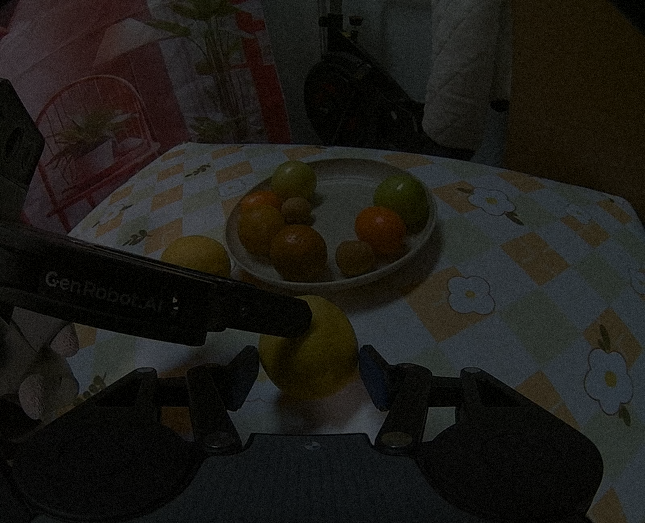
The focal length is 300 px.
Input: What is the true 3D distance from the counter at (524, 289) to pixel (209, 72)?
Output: 107.0 centimetres
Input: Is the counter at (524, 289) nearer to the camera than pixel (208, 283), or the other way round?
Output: Pixel (208, 283)
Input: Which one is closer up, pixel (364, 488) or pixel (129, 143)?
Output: Pixel (364, 488)
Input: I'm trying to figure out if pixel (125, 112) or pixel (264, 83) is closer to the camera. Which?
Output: Pixel (125, 112)
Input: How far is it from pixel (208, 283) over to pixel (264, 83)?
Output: 113.0 centimetres
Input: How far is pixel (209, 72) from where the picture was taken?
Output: 80.1 centimetres
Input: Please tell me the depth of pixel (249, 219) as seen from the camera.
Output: 25.2 centimetres
